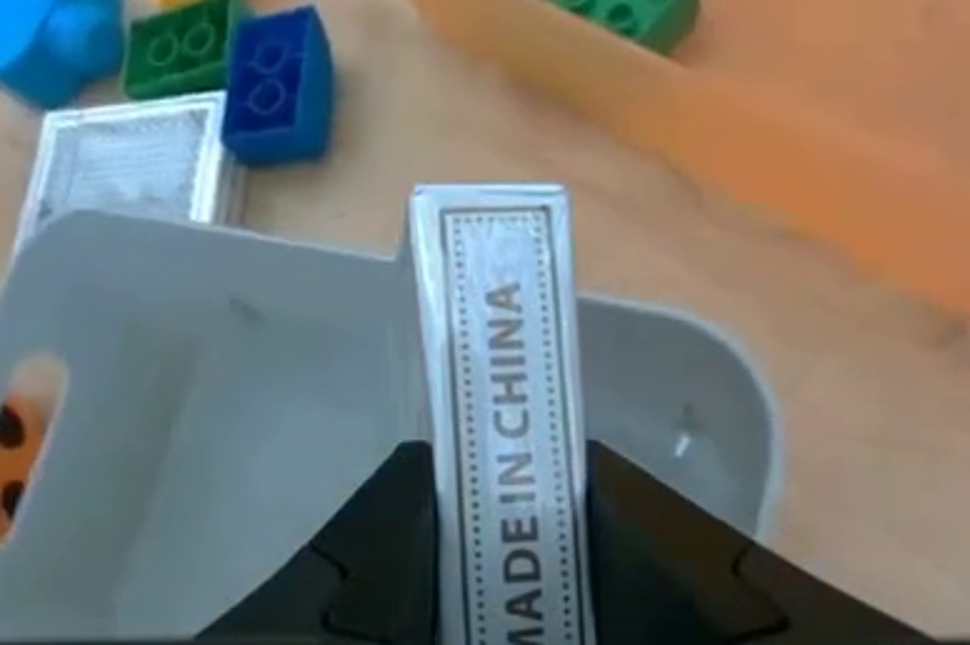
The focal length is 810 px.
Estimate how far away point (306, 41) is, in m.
0.273
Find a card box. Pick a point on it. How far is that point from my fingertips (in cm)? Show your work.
Where the fingertips would meet: pixel (497, 472), depth ≈ 10.9 cm
Card box: pixel (503, 468), depth ≈ 8.9 cm
Forward = object depth - fingertip depth = 8.9 - 10.9 = -2.0 cm
Right of the fingertips ≈ -0.1 cm
Down from the fingertips ≈ -0.4 cm
Distance = √(forward² + right² + down²) = √((-2.0)² + (-0.1)² + (-0.4)²) = 2.0 cm
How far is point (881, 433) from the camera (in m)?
0.200
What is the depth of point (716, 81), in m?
0.238
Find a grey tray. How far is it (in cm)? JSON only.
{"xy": [156, 418], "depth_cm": 25.5}
